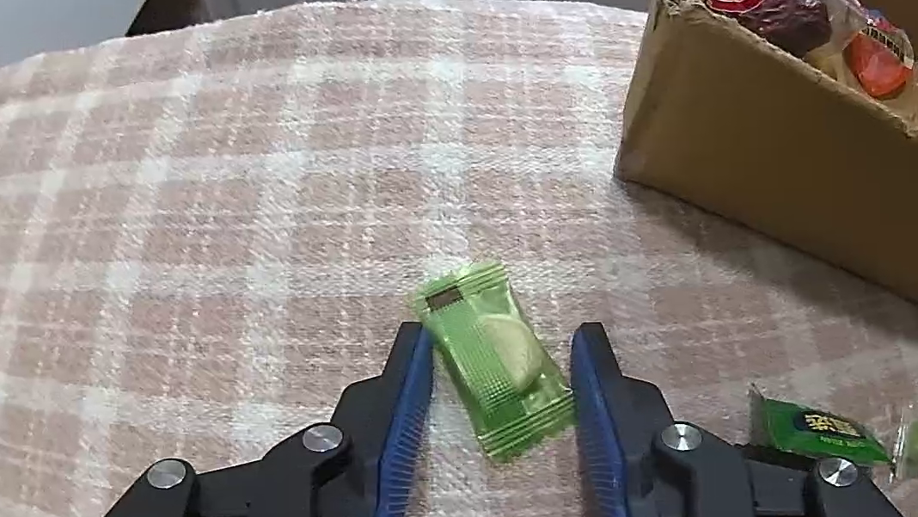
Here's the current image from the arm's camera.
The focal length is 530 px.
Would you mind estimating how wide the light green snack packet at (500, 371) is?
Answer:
about 0.9 inches
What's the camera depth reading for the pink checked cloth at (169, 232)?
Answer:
about 5.3 inches
